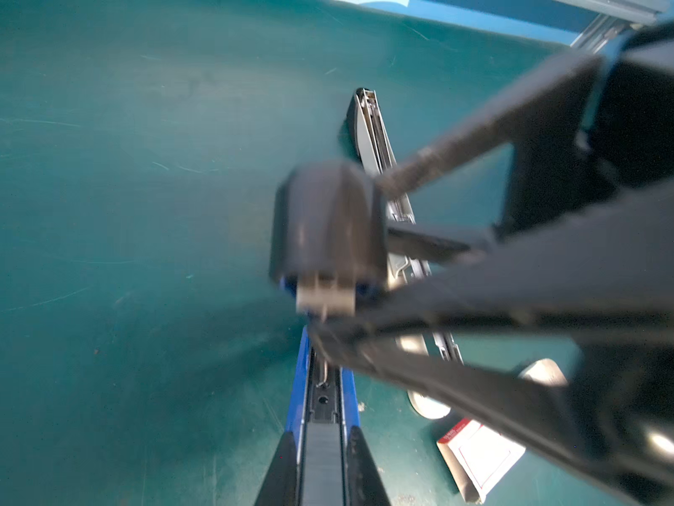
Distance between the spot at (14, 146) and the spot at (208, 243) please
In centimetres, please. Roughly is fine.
14

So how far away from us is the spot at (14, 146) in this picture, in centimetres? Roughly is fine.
18

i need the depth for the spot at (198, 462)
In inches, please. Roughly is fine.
6

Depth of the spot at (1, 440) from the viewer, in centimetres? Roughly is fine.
13

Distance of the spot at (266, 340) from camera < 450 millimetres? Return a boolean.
true

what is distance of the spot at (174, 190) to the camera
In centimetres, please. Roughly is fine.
21

